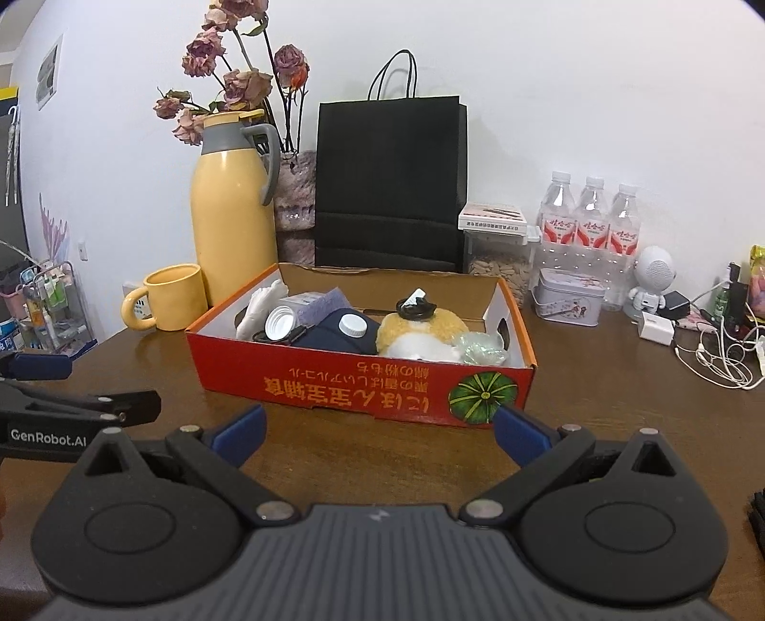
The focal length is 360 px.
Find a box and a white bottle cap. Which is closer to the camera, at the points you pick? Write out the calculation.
Box: pixel (439, 393), depth ≈ 29.4 cm
White bottle cap: pixel (282, 320), depth ≈ 40.2 cm
Comparison: 29.4 < 40.2
Answer: box
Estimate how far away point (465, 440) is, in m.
0.294
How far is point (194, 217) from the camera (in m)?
0.493
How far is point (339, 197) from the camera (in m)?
0.588
